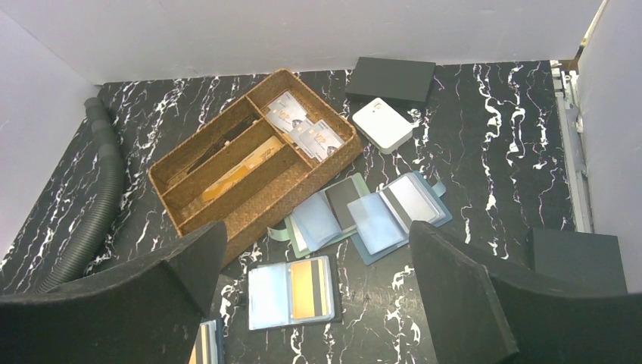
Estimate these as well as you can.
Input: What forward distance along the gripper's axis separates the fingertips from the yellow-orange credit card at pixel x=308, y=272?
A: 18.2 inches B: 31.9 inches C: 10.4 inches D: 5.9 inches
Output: D
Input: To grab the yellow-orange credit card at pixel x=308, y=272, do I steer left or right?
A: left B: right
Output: A
